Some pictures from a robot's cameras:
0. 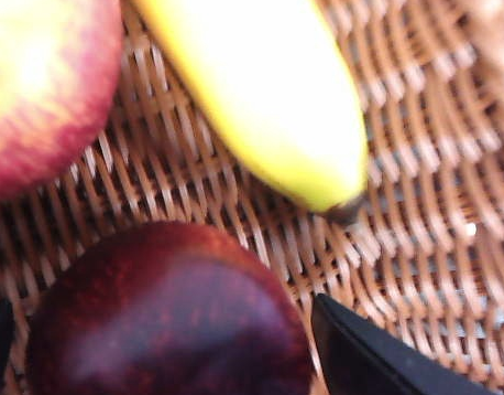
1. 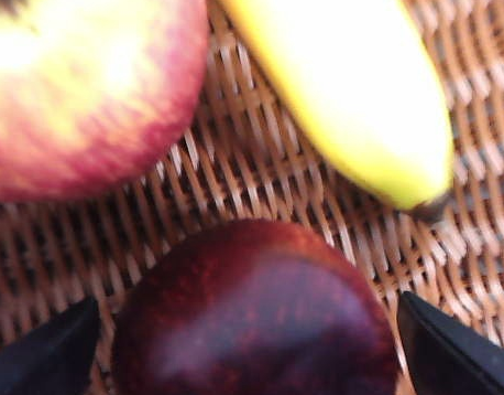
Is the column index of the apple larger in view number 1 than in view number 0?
Yes.
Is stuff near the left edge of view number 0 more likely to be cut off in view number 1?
No.
